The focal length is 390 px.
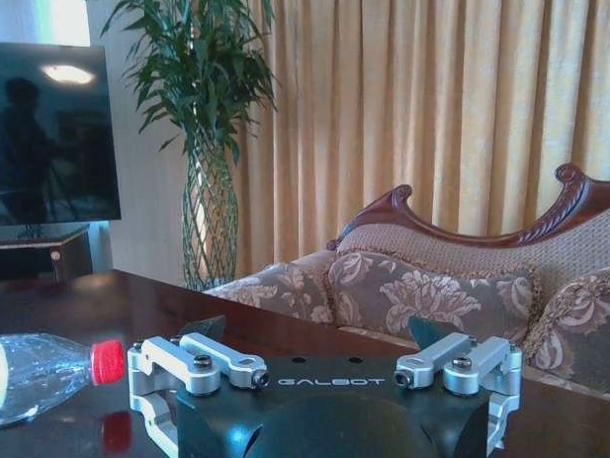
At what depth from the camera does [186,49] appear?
71.09 inches

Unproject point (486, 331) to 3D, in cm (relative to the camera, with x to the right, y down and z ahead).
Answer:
(55.9, 31.6, 118.6)

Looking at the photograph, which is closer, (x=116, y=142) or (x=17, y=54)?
(x=17, y=54)

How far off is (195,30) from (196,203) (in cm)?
84.2

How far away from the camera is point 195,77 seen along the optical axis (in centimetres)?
183.4

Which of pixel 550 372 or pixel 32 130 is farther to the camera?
pixel 32 130

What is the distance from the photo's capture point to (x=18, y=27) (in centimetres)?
221.1

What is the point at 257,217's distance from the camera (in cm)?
271.2

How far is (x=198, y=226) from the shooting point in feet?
7.080

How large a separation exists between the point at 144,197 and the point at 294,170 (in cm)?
103.1

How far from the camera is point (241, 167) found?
8.774 ft

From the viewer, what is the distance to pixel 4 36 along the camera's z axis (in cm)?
219.0

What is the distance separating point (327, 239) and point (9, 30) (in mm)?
2228

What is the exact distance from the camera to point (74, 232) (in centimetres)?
234.9

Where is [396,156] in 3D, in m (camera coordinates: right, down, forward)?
(0.505, -0.399, 2.143)

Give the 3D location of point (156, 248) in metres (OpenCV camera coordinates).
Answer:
(-1.049, 0.139, 2.708)

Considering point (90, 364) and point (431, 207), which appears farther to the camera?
point (431, 207)

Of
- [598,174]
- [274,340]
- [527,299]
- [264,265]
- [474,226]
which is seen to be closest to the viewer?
[274,340]

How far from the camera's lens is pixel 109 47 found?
2.303 meters

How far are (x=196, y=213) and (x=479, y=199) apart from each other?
144.6cm

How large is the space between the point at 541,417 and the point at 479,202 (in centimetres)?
178.5

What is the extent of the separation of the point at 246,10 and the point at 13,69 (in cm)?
126.6

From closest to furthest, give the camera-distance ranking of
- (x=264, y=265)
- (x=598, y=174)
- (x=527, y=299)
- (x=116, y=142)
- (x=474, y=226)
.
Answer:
(x=527, y=299), (x=598, y=174), (x=474, y=226), (x=116, y=142), (x=264, y=265)
